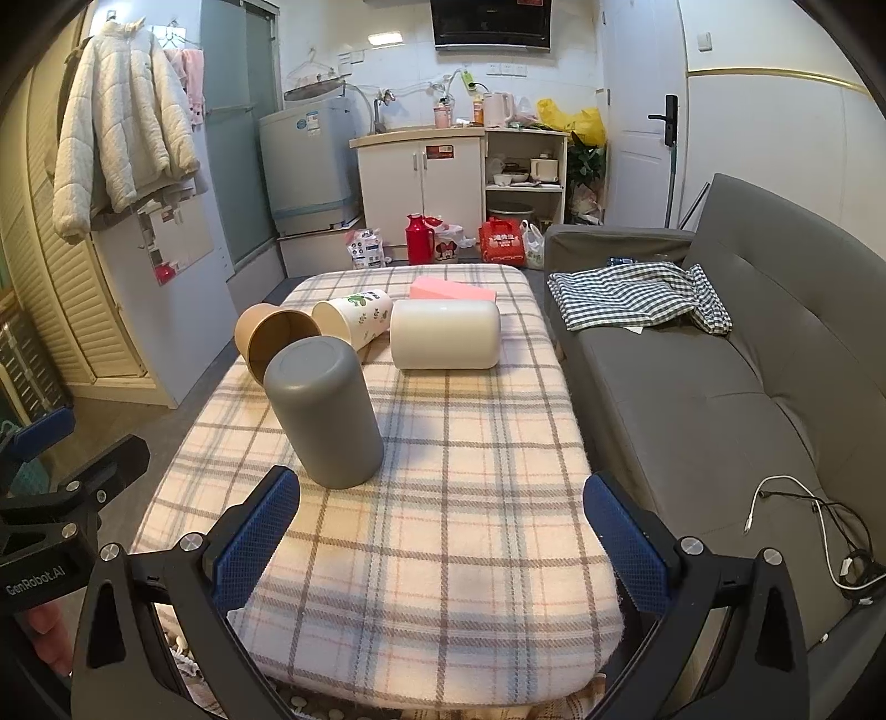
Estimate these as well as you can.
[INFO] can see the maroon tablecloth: No
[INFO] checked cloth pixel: <636, 302>
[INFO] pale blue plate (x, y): Not in view
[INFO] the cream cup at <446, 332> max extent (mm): 104
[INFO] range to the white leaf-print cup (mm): 350
